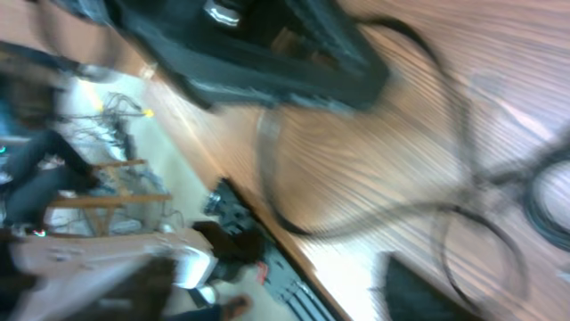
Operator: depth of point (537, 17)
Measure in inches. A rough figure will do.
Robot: 13 inches
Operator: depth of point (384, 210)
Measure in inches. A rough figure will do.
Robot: 16 inches
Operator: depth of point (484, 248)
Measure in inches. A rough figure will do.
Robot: 14 inches
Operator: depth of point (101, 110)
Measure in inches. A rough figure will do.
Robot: 109 inches
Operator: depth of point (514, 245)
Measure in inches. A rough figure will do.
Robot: 13 inches
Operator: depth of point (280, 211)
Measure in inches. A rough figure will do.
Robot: 20 inches
